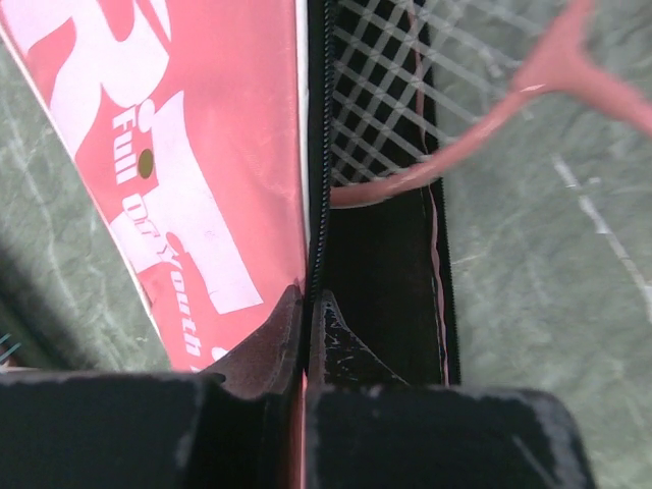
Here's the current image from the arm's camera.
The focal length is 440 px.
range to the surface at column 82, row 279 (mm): 275
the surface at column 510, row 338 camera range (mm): 235
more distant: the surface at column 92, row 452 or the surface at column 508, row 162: surface at column 508, row 162
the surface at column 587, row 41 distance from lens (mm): 187
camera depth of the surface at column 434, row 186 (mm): 216
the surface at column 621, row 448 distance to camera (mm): 242
